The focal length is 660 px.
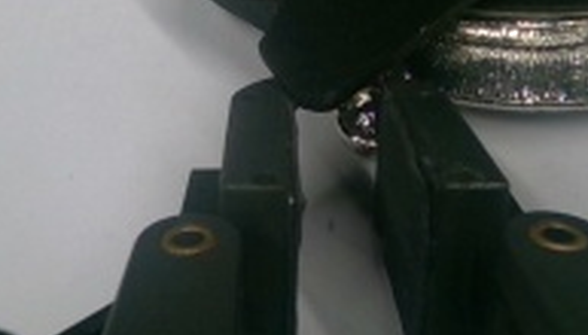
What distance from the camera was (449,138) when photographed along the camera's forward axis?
8.0cm

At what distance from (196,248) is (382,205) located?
3.7 cm

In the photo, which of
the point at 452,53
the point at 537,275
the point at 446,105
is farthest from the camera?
the point at 452,53

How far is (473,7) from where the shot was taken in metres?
0.113

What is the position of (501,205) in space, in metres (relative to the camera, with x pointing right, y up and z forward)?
(0.022, -0.004, 0.072)

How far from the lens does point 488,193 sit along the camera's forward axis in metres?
0.071

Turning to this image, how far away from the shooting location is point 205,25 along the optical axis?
0.433ft

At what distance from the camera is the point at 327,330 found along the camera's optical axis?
4.29 inches

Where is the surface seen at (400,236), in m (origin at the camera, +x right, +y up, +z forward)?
(0.013, -0.008, 0.084)

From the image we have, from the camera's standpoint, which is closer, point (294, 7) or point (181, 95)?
point (294, 7)

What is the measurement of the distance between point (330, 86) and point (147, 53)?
0.053 m

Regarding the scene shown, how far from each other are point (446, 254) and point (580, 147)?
0.175 ft

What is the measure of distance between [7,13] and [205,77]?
4.9 cm

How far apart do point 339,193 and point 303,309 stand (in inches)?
0.80

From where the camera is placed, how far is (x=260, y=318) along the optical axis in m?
0.077

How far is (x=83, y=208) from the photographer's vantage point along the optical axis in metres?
0.121

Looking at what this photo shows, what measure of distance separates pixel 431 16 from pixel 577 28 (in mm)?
32

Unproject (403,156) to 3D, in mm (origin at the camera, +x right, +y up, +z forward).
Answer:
(13, 1, 81)

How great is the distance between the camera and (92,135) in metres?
0.126

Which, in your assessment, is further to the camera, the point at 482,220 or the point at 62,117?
the point at 62,117

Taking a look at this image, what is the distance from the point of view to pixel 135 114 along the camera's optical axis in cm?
12.7

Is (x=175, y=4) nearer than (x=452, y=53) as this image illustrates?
No

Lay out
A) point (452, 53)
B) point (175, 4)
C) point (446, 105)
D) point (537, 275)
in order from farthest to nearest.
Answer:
point (175, 4) → point (452, 53) → point (446, 105) → point (537, 275)
